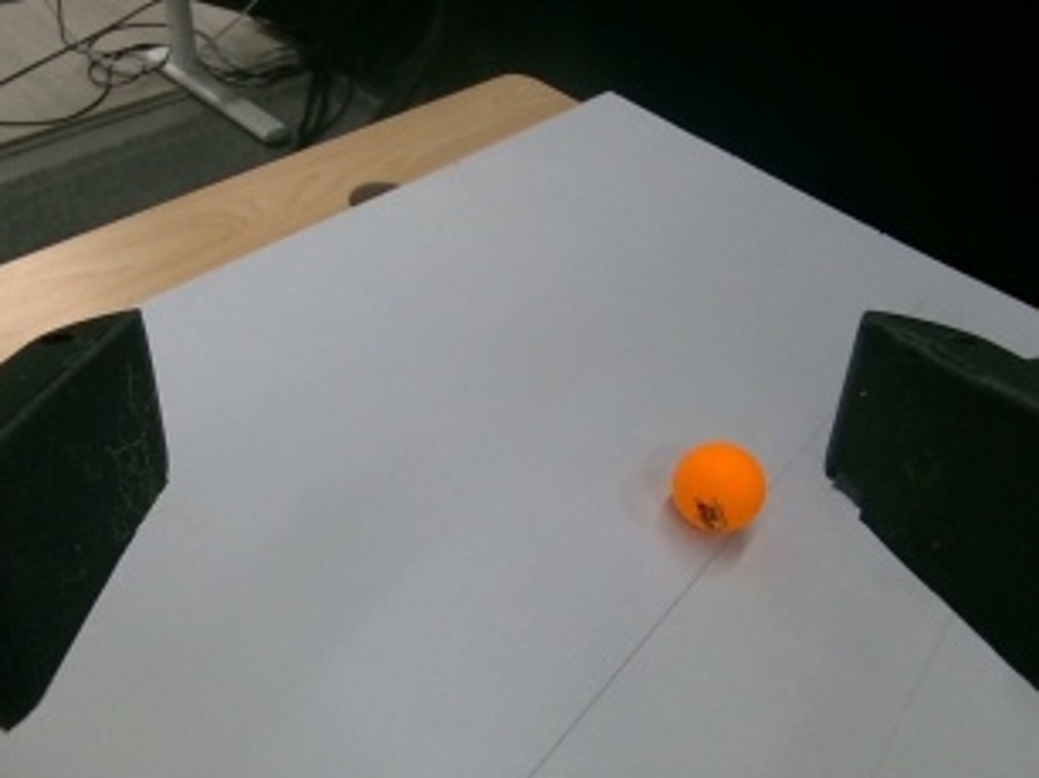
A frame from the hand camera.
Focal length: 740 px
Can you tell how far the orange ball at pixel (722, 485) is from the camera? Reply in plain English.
Along the camera's viewing axis, the orange ball at pixel (722, 485) is 31.6 cm out.
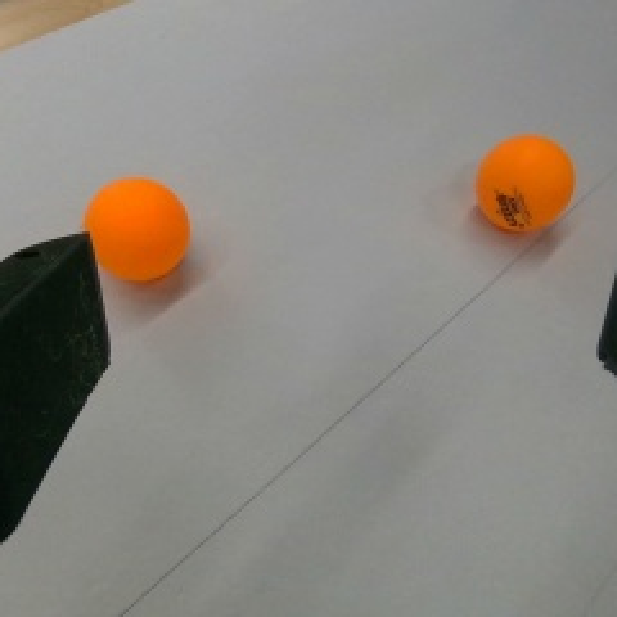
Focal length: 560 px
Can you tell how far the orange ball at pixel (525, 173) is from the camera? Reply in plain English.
Along the camera's viewing axis, the orange ball at pixel (525, 173) is 22.2 cm out.
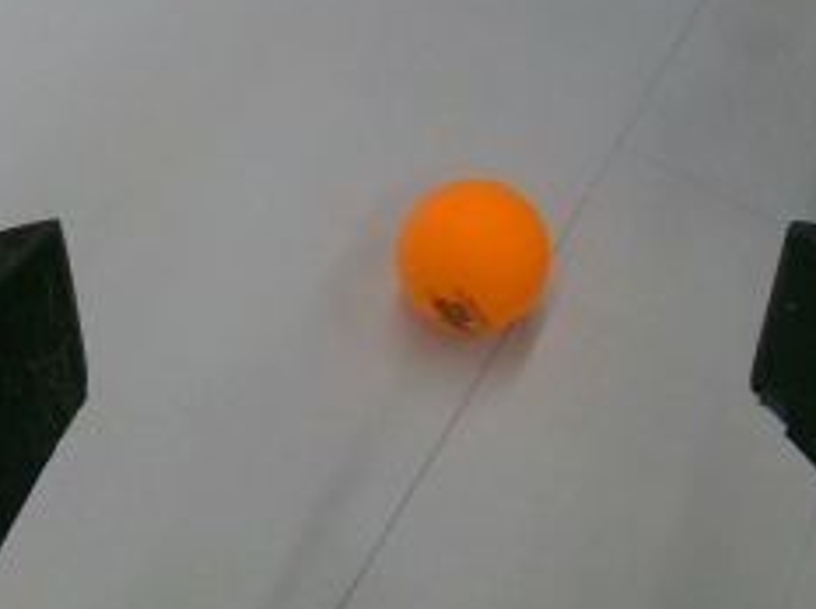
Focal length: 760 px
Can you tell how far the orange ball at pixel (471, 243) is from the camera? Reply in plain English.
Along the camera's viewing axis, the orange ball at pixel (471, 243) is 18.4 cm out.
